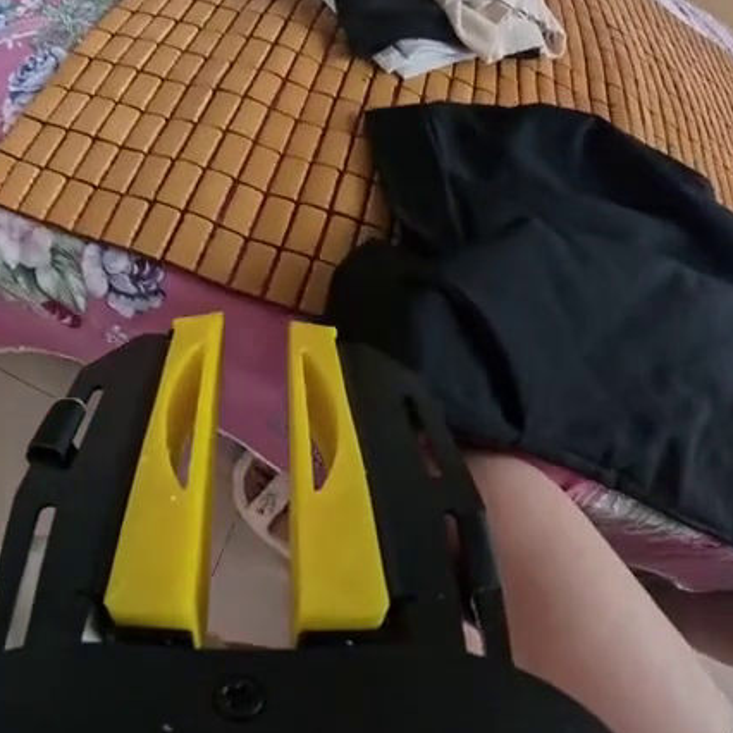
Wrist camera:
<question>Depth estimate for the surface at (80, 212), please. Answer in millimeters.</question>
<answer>295</answer>
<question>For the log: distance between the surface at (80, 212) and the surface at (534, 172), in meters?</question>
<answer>0.35</answer>
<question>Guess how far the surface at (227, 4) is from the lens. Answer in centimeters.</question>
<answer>38</answer>
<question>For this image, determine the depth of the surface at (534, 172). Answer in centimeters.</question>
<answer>36</answer>
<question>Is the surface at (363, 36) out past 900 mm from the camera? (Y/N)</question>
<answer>N.</answer>
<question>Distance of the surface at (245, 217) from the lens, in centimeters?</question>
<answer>33</answer>
